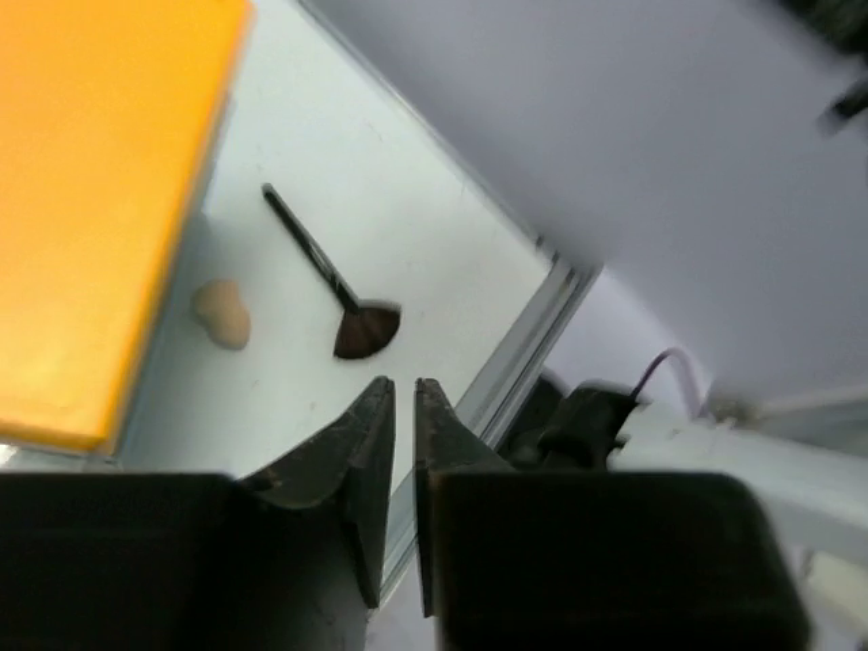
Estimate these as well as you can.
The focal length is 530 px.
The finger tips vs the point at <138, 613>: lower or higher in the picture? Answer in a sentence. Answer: In the picture, the finger tips appear higher than the point at <138, 613>.
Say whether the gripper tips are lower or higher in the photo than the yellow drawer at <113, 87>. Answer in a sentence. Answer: In the photo, the gripper tips appear lower than the yellow drawer at <113, 87>.
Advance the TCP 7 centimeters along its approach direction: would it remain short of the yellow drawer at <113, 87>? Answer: yes
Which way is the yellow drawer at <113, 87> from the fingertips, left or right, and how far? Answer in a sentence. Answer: Relative to the jaws, the side-to-side position of the yellow drawer at <113, 87> is 13.1 centimeters to the left.
